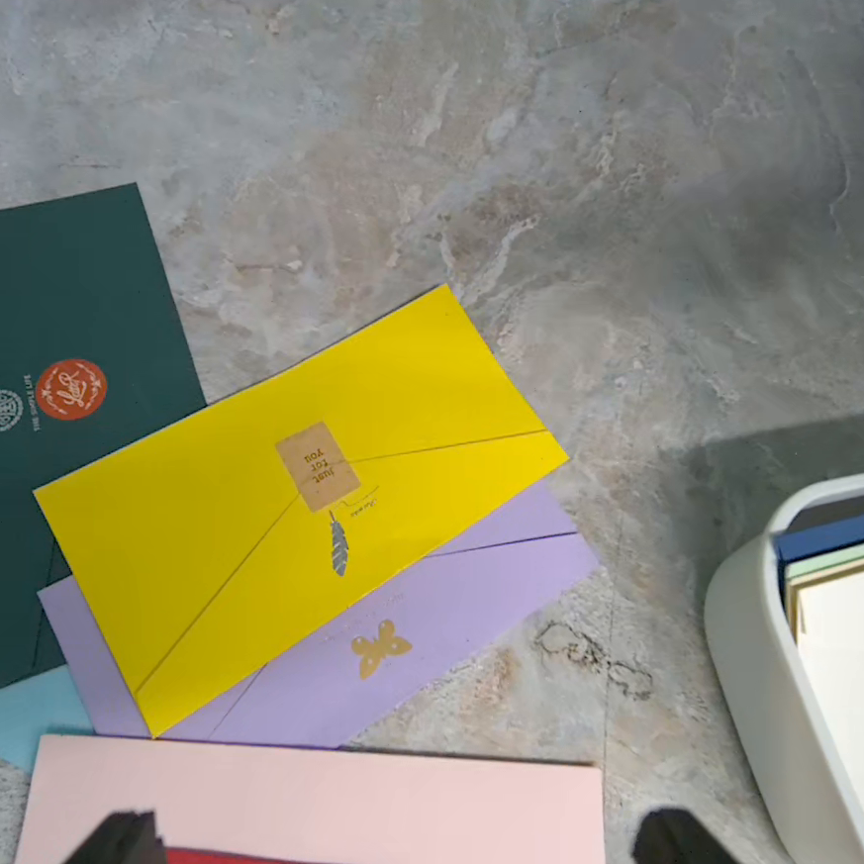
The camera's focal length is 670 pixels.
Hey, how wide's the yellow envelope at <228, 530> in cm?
10.7
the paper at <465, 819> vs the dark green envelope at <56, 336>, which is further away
dark green envelope
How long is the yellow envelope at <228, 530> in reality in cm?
21.8
